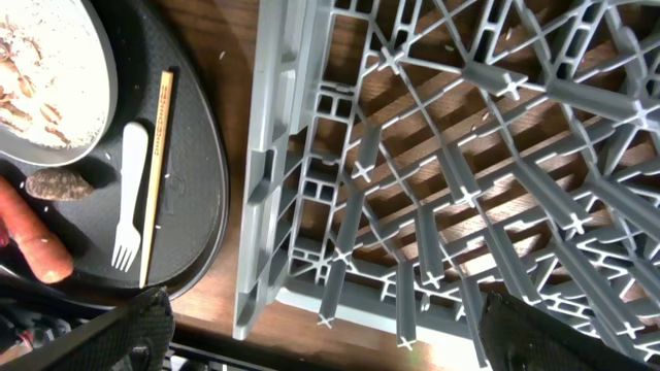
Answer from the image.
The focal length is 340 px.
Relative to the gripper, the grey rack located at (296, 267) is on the left.
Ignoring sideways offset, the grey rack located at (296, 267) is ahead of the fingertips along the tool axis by 17.6 centimetres.
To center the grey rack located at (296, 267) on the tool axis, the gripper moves 2.9 centimetres left and 12.6 centimetres down.
